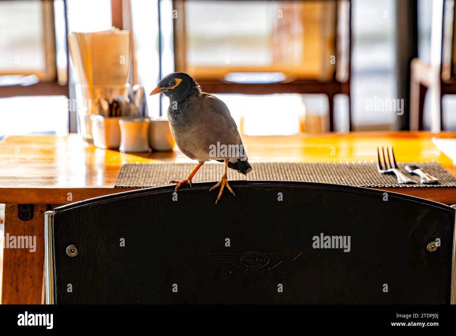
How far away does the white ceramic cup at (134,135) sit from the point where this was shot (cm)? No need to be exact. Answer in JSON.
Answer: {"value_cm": 147}
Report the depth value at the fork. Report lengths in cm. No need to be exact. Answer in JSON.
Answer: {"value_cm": 131}
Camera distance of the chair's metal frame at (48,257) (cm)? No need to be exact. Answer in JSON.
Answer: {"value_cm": 83}
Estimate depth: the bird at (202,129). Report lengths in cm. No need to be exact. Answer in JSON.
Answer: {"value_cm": 104}
